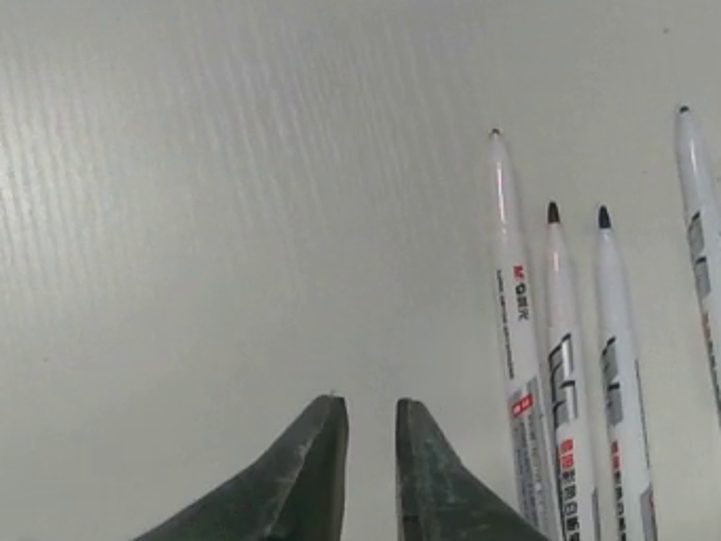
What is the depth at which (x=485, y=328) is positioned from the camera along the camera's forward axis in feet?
0.76

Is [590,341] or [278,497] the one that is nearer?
[278,497]

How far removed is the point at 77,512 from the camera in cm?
21.4

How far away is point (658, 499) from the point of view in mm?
232

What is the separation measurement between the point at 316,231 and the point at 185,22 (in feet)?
0.22

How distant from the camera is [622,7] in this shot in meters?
0.25

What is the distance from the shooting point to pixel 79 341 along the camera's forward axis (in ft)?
0.72

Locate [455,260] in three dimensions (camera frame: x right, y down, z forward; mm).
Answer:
(27, -2, 234)

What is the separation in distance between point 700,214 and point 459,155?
0.240 ft

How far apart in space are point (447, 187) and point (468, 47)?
0.04 meters

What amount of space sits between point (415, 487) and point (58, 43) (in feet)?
0.59

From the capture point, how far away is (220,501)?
95mm

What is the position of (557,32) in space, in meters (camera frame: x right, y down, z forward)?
(0.058, -0.070, 0.247)

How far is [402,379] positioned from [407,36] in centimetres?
9.8

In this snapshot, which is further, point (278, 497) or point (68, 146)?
point (68, 146)

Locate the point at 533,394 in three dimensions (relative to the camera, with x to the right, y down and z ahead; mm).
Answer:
(49, 35, 229)

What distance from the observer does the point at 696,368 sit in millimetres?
238

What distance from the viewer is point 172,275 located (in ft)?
0.74

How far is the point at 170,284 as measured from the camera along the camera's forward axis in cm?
22.5

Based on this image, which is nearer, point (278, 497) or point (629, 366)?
point (278, 497)

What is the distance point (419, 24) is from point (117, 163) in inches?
3.69
